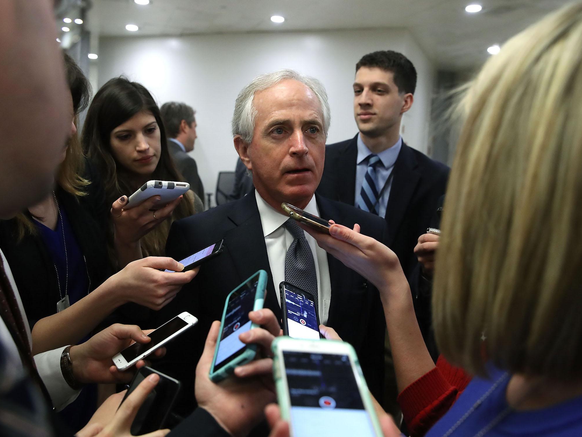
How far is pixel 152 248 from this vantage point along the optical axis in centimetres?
241

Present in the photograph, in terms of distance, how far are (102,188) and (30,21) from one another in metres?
1.69

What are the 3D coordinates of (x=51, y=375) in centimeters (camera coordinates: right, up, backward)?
(-70, -46, -135)

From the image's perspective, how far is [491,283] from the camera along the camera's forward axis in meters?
0.67

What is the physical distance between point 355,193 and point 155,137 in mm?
1342

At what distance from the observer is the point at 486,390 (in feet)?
2.89

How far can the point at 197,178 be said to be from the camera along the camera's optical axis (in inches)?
163

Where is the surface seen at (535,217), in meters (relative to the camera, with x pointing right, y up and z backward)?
(0.33, 0.00, -0.62)

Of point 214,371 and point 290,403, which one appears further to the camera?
point 214,371

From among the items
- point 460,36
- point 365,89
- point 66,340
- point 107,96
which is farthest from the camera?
point 460,36

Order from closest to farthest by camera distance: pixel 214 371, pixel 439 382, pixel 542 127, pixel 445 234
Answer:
pixel 542 127 → pixel 445 234 → pixel 214 371 → pixel 439 382

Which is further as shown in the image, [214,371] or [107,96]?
[107,96]

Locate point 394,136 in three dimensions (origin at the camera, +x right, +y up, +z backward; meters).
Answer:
(0.75, 0.59, -3.36)

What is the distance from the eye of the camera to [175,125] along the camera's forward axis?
5465mm

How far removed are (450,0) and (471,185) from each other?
21.8 ft

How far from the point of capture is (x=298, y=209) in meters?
1.52

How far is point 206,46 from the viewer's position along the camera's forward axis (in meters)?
8.17

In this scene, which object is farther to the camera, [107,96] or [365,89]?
[365,89]

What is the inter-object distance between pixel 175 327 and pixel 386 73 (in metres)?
2.84

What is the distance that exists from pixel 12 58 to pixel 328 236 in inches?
39.3

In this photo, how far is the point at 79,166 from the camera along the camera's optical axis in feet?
6.67

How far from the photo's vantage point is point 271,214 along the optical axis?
5.91 feet

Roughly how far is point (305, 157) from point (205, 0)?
5.71 meters
